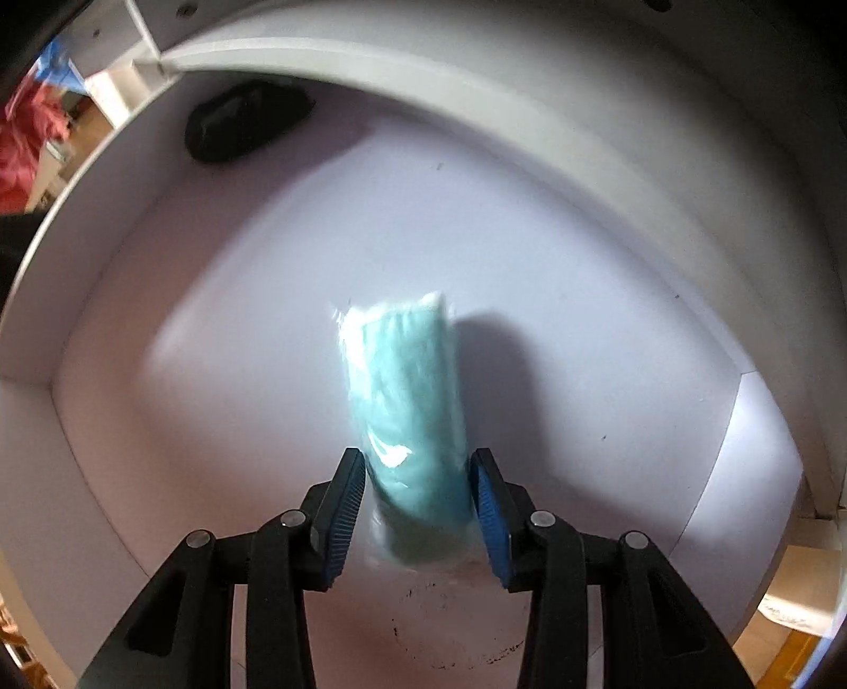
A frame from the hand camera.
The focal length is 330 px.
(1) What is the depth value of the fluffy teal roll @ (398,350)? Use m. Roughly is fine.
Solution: 0.11 m
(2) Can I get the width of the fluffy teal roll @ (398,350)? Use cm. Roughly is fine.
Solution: 4 cm
